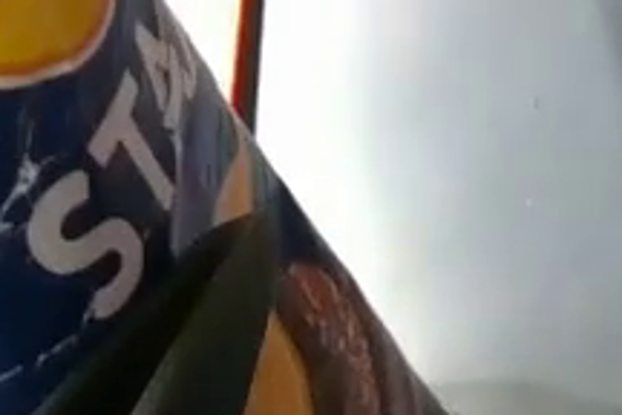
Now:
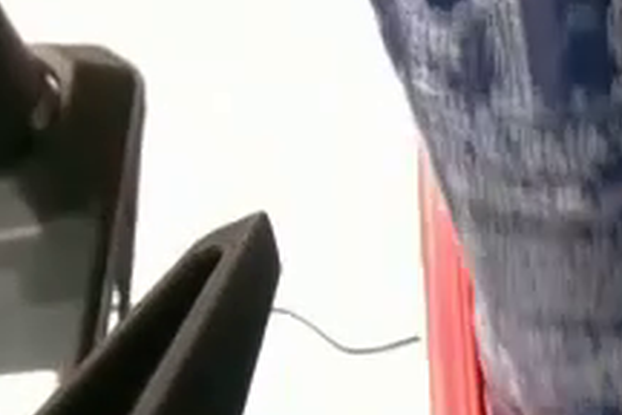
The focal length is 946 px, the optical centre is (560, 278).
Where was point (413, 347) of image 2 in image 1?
hidden
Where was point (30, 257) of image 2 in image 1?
out of view
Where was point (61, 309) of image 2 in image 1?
out of view
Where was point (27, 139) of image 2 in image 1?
out of view
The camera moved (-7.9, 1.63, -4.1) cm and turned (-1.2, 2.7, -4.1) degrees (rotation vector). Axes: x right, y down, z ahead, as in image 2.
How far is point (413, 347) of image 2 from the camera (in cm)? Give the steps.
Match in image 1: hidden, so can't triangulate
Depth by eye: about 130.4 cm
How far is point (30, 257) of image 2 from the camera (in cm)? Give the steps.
Match in image 1: out of view, so can't triangulate
Depth by eye: about 44.9 cm
